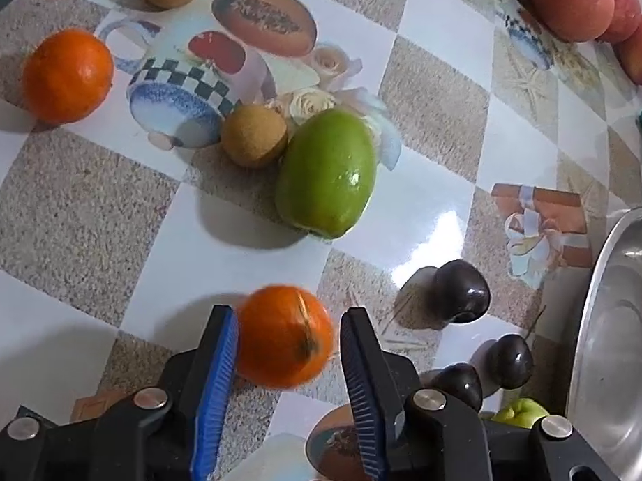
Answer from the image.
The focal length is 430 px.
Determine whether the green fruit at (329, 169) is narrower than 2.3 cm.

No.

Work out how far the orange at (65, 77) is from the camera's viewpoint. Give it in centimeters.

Approx. 13.1 cm.

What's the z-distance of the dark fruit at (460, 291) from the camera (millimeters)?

Approx. 166 mm.

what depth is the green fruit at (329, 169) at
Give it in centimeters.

Approx. 14.8 cm.

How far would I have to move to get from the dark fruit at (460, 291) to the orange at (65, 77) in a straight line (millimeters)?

Approx. 174 mm.

